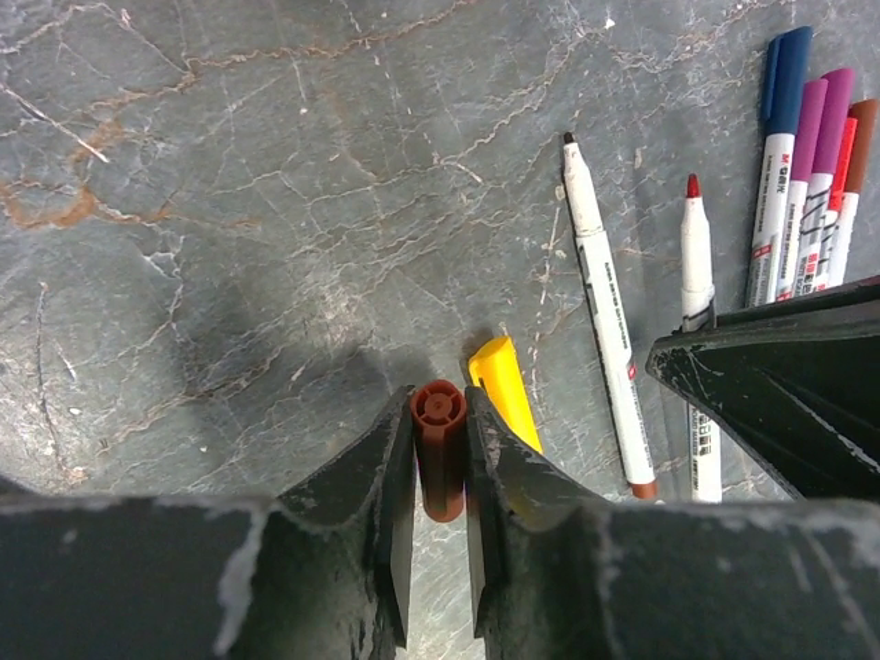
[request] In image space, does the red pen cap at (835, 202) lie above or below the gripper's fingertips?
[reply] above
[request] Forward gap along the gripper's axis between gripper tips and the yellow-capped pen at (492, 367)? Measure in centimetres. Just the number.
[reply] 1.2
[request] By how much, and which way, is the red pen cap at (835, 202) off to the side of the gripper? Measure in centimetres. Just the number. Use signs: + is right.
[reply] 16.8
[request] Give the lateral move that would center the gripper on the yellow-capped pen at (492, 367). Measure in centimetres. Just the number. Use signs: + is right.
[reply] 1.6
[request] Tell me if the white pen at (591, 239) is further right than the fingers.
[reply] yep
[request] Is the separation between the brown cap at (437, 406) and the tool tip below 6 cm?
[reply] yep
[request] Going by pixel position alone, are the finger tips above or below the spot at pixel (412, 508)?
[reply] above
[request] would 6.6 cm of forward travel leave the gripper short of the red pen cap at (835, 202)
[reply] yep
